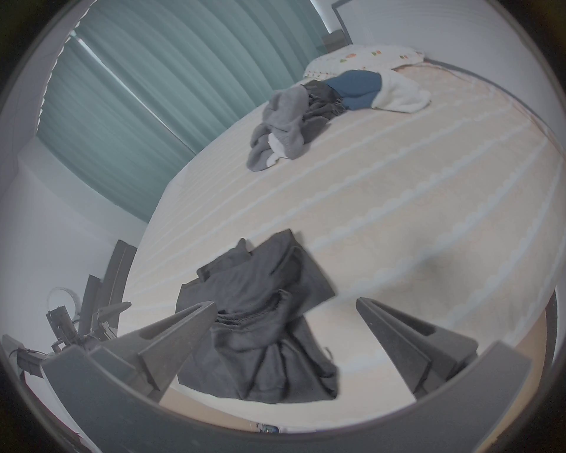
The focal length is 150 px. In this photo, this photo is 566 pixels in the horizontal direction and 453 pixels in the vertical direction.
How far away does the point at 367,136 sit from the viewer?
25.9 cm

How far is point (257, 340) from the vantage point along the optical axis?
0.167m

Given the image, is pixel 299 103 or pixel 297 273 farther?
pixel 299 103

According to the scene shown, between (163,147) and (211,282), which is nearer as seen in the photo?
(211,282)

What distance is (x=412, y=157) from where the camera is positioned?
0.617 ft

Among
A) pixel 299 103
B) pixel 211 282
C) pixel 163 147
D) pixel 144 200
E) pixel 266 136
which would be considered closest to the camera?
pixel 211 282

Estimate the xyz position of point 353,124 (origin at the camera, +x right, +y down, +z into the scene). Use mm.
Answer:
(168, -240, 299)

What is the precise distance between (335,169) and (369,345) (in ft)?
0.869

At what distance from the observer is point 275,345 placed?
15.6 centimetres

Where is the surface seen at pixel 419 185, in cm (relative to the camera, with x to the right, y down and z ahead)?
(19.2, -5.8, 16.7)

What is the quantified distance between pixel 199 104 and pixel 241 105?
38.9 cm

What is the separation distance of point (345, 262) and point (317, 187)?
0.141m

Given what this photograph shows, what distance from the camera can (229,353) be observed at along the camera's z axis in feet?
0.568

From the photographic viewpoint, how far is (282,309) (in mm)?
175

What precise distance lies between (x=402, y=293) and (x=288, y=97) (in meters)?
0.433

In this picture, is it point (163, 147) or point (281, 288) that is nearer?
point (281, 288)

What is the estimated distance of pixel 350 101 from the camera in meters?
0.316

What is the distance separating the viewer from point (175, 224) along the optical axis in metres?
0.545

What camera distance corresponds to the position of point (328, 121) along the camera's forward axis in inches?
13.08

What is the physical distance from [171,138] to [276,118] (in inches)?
61.47

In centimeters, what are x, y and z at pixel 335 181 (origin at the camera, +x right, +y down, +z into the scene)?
(9.0, -7.7, 24.7)

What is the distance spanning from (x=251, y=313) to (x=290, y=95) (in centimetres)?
45.2

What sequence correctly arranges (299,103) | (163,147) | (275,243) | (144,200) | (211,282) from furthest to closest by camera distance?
(144,200)
(163,147)
(299,103)
(211,282)
(275,243)
